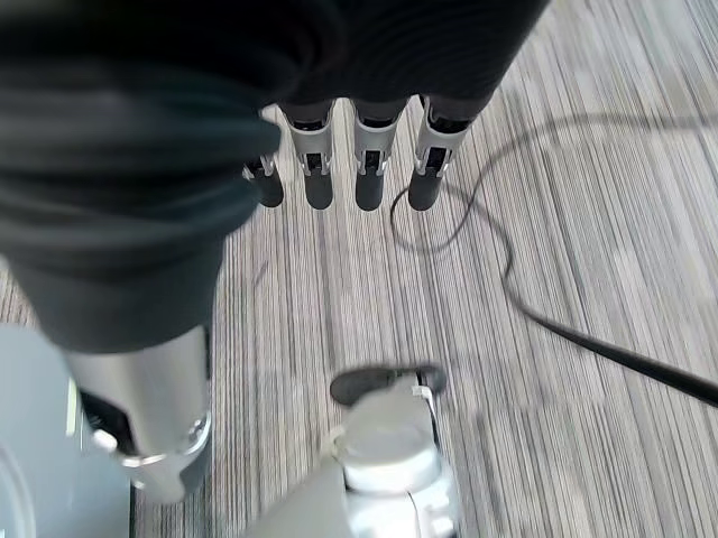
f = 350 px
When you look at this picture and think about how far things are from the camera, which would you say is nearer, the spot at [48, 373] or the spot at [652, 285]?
spot at [48, 373]

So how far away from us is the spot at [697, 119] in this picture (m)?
0.661

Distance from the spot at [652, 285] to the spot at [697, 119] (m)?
0.360

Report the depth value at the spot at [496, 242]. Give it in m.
0.638

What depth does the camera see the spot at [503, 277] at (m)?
0.620

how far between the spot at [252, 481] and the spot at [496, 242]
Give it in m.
0.576

